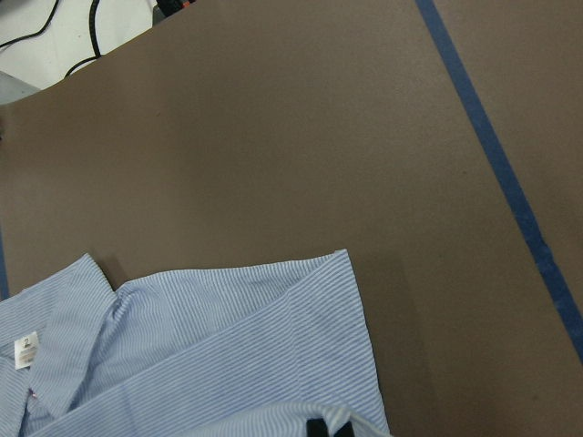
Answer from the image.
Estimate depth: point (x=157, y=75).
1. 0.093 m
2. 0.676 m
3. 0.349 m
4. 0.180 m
3. 0.349 m

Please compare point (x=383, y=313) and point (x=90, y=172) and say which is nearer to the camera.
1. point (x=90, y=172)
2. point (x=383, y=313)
2. point (x=383, y=313)

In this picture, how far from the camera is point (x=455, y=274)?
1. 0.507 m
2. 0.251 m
2. 0.251 m

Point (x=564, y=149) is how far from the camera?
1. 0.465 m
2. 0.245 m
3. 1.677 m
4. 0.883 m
2. 0.245 m

